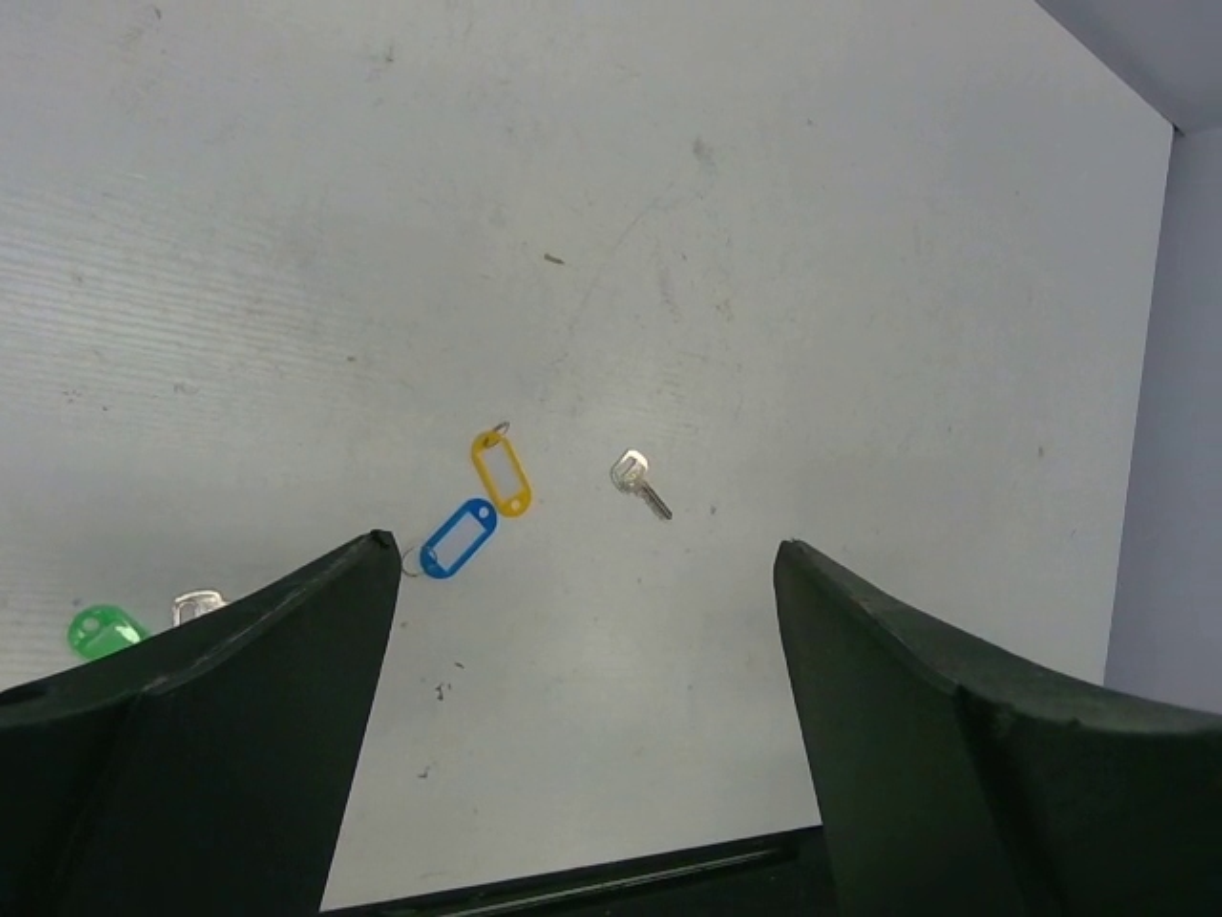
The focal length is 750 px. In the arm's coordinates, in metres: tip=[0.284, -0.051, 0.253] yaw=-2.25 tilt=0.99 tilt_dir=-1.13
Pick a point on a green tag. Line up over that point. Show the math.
Green tag: pixel (104, 629)
Going straight down, the gripper lands at: (319, 488)
Gap right in the image ≈ -0.086 m
Gap up in the image ≈ -0.056 m
Image right, in the arm's axes = (cos(yaw), sin(yaw)) = (cos(-2.25), sin(-2.25)) = (-0.628, -0.778)
Image up, in the arm's axes = (-sin(yaw), cos(yaw)) = (0.778, -0.628)
Move = gap right * image right + gap up * image up = -0.086 * (-0.628, -0.778) + (-0.056) * (0.778, -0.628) = (0.010, 0.102) m
Target = tip + move = (0.284, -0.051) + (0.010, 0.102) = (0.294, 0.051) m
Distance to move = sqrt(0.010^2 + 0.102^2) = 0.102 m
Lined up to begin with (within 0.02 m)? 0.102 >= 0.02, so no
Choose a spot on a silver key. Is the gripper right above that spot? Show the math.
Silver key: pixel (631, 472)
Going straight down, the gripper lands at: (319, 488)
Gap right in the image ≈ 0.177 m
Gap up in the image ≈ 0.005 m
Image right, in the arm's axes = (cos(yaw), sin(yaw)) = (cos(-2.25), sin(-2.25)) = (-0.628, -0.778)
Image up, in the arm's axes = (-sin(yaw), cos(yaw)) = (0.778, -0.628)
Move = gap right * image right + gap up * image up = 0.177 * (-0.628, -0.778) + 0.005 * (0.778, -0.628) = (-0.107, -0.141) m
Target = tip + move = (0.284, -0.051) + (-0.107, -0.141) = (0.177, -0.192) m
Distance to move = sqrt((-0.107)^2 + (-0.141)^2) = 0.177 m
Lined up (within 0.02 m)? 0.177 >= 0.02, so no
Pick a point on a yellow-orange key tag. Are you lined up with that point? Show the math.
Yellow-orange key tag: pixel (499, 467)
Going straight down, the gripper lands at: (319, 488)
Gap right in the image ≈ 0.092 m
Gap up in the image ≈ 0.010 m
Image right, in the arm's axes = (cos(yaw), sin(yaw)) = (cos(-2.25), sin(-2.25)) = (-0.628, -0.778)
Image up, in the arm's axes = (-sin(yaw), cos(yaw)) = (0.778, -0.628)
Move = gap right * image right + gap up * image up = 0.092 * (-0.628, -0.778) + 0.010 * (0.778, -0.628) = (-0.050, -0.078) m
Target = tip + move = (0.284, -0.051) + (-0.050, -0.078) = (0.234, -0.129) m
Distance to move = sqrt((-0.050)^2 + (-0.078)^2) = 0.093 m
Lined up (within 0.02 m)? 0.093 >= 0.02, so no
